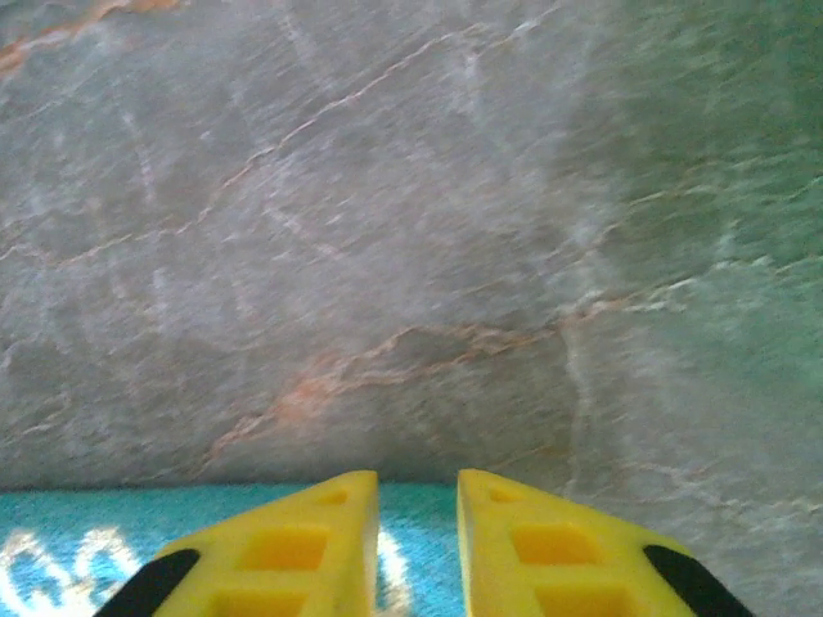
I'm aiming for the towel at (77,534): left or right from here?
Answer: left
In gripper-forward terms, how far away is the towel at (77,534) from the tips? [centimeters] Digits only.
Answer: 1.5
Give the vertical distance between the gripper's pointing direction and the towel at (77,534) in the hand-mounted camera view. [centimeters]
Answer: down 3.0
